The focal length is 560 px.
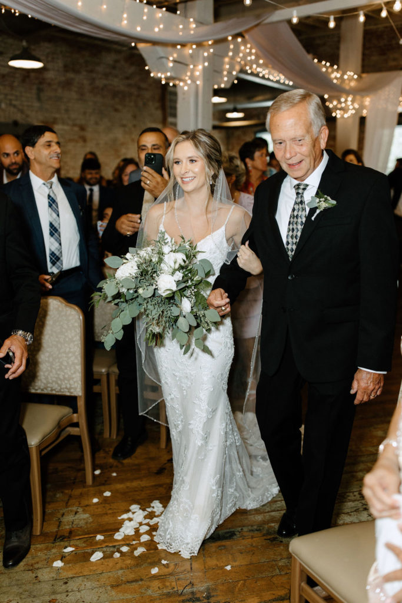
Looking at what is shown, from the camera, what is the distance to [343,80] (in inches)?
326

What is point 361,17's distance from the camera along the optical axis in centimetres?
544

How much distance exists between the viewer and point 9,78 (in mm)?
9109

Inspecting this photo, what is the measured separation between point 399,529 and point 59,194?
3185 millimetres

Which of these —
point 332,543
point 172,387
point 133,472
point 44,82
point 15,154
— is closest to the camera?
point 332,543

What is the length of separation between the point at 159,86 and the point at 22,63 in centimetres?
476

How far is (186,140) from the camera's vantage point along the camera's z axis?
103 inches

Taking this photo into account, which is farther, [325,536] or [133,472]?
[133,472]

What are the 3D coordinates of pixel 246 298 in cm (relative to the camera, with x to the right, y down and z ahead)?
(24, -2, 300)

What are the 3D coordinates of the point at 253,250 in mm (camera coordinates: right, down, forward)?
(241, -232, 2559)

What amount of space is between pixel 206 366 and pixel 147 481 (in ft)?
3.35

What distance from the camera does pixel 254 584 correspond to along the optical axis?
2.37 meters

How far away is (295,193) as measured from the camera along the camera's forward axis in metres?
2.29

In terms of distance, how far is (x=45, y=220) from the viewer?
3.70m

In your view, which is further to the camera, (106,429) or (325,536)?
(106,429)

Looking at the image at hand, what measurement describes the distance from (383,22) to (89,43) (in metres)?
5.70

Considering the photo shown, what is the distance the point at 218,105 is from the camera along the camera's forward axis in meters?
14.0

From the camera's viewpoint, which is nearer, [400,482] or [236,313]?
[400,482]

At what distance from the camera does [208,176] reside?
2.68m

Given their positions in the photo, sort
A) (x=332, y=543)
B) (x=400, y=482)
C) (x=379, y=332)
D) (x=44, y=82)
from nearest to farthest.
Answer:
(x=400, y=482), (x=332, y=543), (x=379, y=332), (x=44, y=82)

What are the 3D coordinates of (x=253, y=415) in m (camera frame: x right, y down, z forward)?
(0.30, 0.65, 3.22)

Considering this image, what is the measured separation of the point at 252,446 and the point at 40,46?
866 cm

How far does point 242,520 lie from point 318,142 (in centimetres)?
186
